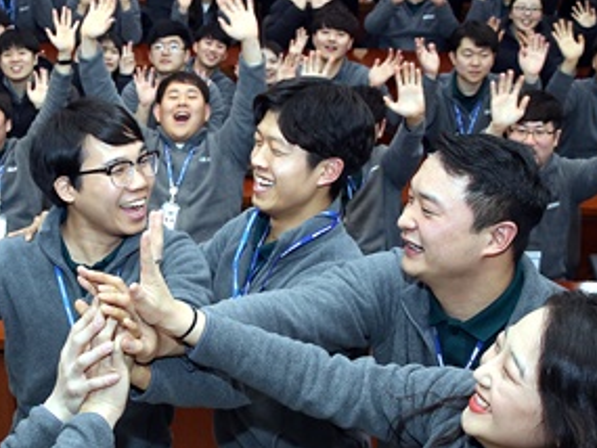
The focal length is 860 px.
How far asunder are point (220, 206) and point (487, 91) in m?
1.52

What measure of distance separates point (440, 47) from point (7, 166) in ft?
11.5

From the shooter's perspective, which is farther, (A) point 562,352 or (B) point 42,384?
(B) point 42,384

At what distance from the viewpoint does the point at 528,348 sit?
124cm

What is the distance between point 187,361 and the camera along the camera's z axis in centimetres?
161

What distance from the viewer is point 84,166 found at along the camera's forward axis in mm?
1786

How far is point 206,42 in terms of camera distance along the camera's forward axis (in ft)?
14.8

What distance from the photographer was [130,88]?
4.12 m

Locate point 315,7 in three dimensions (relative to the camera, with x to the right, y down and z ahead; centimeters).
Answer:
(10, -136, 539)

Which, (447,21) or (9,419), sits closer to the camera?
(9,419)

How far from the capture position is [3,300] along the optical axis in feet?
6.03

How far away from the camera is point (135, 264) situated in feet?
6.10

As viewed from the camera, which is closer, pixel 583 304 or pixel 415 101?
pixel 583 304

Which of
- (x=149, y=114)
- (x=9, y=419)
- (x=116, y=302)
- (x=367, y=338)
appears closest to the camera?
(x=116, y=302)

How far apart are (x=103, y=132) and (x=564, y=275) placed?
219 centimetres

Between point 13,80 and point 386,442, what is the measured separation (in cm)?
303

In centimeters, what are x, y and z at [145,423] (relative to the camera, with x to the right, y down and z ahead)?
(-34, 44, 190)

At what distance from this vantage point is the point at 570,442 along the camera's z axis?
1.15 metres

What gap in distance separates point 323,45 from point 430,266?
270 centimetres

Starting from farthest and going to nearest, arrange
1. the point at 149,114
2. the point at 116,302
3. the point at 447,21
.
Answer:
the point at 447,21
the point at 149,114
the point at 116,302

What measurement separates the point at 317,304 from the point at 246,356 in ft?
0.87

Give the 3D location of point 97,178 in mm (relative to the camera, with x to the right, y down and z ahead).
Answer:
(-422, -94, 1772)

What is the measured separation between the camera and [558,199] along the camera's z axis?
328cm
